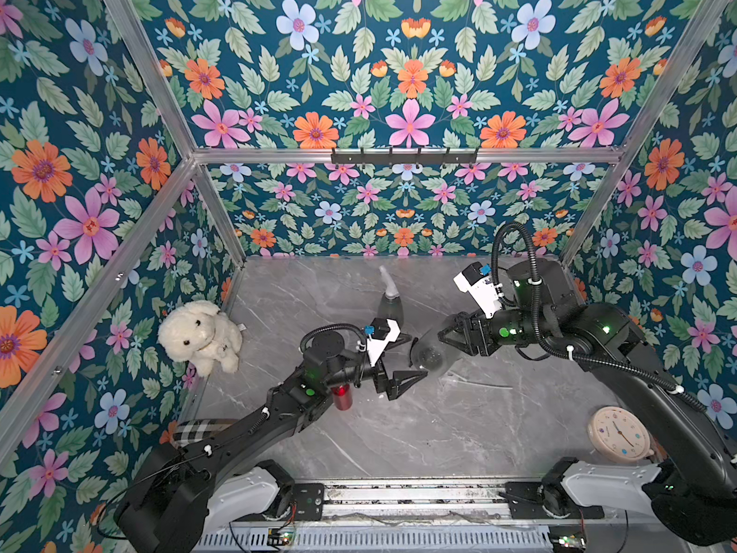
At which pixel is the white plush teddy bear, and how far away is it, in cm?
(198, 333), 83.5 cm
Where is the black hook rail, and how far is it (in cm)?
(363, 158), 93.8 cm
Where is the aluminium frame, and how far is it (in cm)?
(196, 161), 94.9 cm
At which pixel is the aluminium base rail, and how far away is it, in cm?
(308, 500), 75.6 cm
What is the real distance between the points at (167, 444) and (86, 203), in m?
0.505
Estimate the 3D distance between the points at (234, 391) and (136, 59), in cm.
81.6
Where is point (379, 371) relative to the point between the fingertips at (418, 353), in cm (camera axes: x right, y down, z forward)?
-7.8, 1.9, -7.3
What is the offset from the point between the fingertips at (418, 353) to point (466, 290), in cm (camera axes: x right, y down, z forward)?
7.0, -12.9, -12.2
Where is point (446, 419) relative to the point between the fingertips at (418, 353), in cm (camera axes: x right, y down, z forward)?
8.8, 20.1, 17.0
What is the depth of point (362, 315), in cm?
108.5
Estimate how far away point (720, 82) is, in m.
0.700
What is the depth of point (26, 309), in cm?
54.2
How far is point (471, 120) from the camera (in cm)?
89.1
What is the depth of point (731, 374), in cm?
68.4
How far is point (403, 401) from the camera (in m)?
0.906
